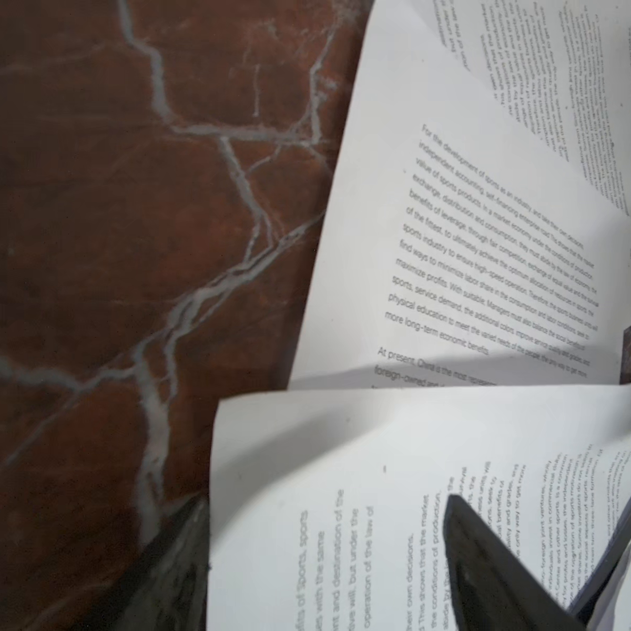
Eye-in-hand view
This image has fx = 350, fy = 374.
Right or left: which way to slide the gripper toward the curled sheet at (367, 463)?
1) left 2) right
2

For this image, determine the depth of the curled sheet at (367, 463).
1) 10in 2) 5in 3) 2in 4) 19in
2

